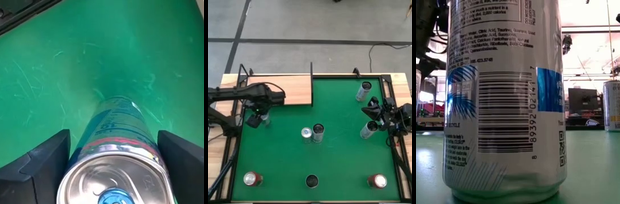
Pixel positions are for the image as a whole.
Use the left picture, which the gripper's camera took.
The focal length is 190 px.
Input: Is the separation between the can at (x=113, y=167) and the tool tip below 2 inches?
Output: Yes.
